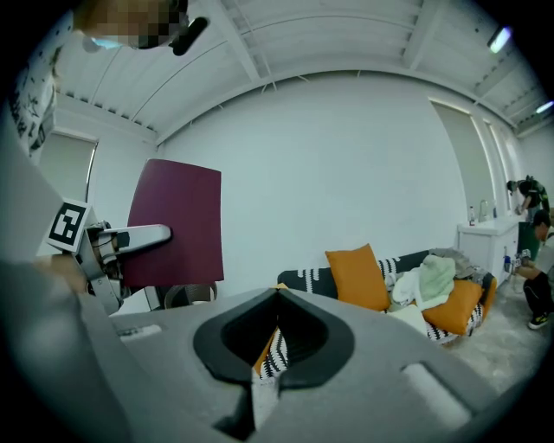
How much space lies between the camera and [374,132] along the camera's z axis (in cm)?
89.3

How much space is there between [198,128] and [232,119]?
590 millimetres

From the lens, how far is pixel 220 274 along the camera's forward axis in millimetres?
228

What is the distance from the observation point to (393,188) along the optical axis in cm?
87.5

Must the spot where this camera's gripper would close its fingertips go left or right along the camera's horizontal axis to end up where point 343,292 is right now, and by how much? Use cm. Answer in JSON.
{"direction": "right", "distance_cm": 43.9}

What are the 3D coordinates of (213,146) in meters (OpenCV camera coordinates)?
(-0.770, -0.918, 1.349)

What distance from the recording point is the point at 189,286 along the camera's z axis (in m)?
1.093

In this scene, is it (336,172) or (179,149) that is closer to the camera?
(336,172)

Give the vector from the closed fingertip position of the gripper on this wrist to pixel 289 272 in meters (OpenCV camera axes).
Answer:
(0.112, 0.380, 1.003)

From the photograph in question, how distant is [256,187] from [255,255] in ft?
2.128

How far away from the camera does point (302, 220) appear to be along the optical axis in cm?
109.2

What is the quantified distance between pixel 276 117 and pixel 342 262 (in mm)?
1484

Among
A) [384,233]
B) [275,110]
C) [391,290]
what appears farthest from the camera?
[275,110]

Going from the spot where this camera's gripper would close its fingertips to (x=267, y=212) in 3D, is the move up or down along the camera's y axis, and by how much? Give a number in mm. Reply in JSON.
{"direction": "up", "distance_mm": 149}

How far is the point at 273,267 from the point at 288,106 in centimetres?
163.6

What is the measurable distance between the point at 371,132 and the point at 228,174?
4.816 feet

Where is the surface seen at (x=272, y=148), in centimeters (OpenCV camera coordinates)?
(-5.1, -71.8, 115.7)

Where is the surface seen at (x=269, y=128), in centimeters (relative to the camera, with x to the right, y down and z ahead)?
(-8.1, -96.3, 116.1)

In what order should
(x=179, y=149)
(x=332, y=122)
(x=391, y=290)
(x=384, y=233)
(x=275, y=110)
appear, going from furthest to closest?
1. (x=179, y=149)
2. (x=275, y=110)
3. (x=332, y=122)
4. (x=384, y=233)
5. (x=391, y=290)

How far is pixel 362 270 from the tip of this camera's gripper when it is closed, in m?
0.950

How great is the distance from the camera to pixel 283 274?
1110 millimetres

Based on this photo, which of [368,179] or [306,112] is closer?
[368,179]

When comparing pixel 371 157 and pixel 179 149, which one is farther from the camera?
pixel 179 149

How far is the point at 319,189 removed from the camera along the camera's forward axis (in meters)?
1.049

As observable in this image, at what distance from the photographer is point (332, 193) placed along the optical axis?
1.021 metres

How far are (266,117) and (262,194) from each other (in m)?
0.863

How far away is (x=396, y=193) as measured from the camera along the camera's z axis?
0.869 meters
